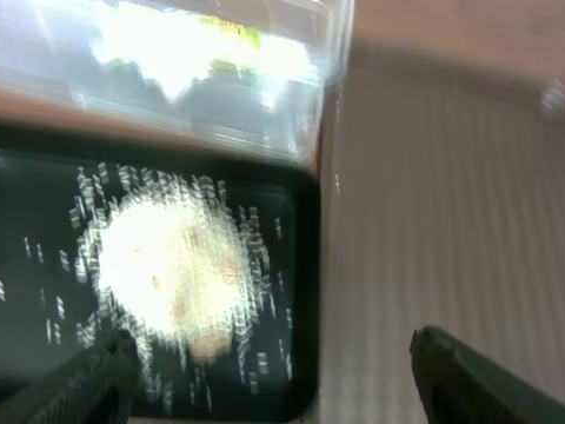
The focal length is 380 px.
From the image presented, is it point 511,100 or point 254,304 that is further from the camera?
point 511,100

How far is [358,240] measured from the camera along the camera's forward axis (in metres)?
0.326

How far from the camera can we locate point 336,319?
0.967 ft

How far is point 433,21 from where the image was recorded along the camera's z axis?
46.8 cm

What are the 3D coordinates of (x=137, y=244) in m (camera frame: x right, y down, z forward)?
(-0.109, 0.024, 0.284)

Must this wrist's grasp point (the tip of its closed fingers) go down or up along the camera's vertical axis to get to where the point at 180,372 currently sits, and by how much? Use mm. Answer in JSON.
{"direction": "down", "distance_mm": 76}

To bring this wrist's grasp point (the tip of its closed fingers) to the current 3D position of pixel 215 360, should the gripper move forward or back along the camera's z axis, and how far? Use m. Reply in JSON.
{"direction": "forward", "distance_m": 0.170}

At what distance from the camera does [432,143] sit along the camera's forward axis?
1.269 feet

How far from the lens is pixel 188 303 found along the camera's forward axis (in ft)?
0.901

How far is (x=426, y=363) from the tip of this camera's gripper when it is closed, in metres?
0.038

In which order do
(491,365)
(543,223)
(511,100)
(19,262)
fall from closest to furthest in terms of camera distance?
(491,365) < (19,262) < (543,223) < (511,100)

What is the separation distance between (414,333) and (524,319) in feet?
0.340

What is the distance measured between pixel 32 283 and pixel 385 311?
262mm

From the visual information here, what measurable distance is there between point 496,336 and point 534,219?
5.15 inches

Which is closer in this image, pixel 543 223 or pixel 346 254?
pixel 346 254

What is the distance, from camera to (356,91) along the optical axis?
394mm

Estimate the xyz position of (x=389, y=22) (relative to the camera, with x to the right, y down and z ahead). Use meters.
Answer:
(0.124, -0.221, 0.449)

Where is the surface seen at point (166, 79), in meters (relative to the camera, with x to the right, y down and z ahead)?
(-0.093, -0.106, 0.302)

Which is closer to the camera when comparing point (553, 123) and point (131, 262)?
point (131, 262)

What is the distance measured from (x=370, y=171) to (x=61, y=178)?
0.860 ft

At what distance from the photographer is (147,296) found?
271 mm

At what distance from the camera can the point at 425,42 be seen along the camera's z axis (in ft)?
1.468

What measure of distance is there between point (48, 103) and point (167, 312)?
0.685 ft

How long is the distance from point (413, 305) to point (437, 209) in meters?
0.097

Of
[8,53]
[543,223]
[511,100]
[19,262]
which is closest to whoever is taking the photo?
[19,262]

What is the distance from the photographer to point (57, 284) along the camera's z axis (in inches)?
10.36

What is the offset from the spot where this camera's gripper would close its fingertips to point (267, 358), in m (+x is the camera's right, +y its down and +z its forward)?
(-0.007, 0.071, 0.178)
